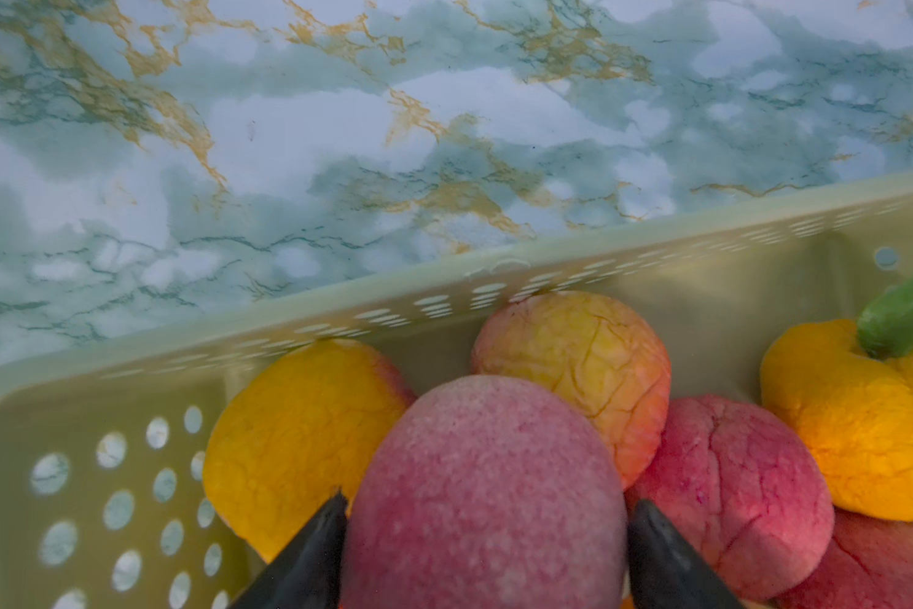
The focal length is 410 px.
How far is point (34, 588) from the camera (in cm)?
8.7
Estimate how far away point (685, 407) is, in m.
0.14
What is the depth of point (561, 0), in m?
0.19
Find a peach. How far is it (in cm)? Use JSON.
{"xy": [483, 556], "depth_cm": 6.9}
